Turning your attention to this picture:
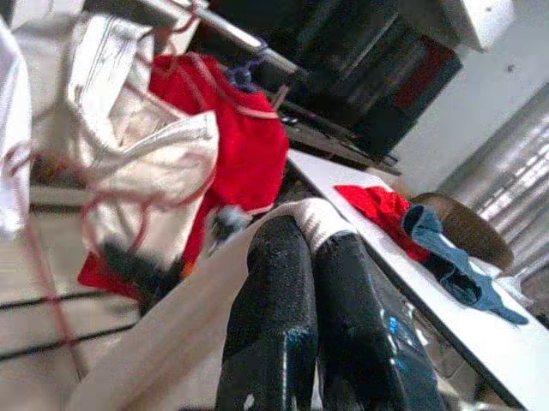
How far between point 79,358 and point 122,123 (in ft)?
2.125

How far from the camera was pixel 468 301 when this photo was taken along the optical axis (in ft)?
2.852

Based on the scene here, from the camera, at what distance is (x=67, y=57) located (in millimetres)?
552

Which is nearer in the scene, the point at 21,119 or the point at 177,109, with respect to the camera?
the point at 21,119

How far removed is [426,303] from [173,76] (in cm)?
68.1

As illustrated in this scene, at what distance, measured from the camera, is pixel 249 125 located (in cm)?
74.2

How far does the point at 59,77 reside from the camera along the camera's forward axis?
1.843ft

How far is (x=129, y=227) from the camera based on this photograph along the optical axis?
0.747m

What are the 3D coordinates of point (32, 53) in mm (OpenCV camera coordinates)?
(-420, -260, 593)

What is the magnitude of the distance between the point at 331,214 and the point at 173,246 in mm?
705

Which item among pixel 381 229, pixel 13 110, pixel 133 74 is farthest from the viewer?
pixel 381 229

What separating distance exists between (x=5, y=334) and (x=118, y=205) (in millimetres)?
487

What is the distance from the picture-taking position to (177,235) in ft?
2.421

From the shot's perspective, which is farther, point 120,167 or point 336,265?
point 120,167

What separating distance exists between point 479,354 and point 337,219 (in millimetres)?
739

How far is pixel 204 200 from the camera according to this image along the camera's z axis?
2.594 feet

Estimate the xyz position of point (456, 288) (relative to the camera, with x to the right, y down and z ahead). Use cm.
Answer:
(43.7, 20.3, 85.3)

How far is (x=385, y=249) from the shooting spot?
2.631 feet

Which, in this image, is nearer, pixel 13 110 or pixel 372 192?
pixel 13 110

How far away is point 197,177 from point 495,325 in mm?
826

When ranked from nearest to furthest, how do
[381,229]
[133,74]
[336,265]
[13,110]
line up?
1. [336,265]
2. [13,110]
3. [133,74]
4. [381,229]

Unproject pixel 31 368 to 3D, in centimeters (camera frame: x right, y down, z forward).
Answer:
(-58.6, 38.8, 82.6)

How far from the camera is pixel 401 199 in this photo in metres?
0.949
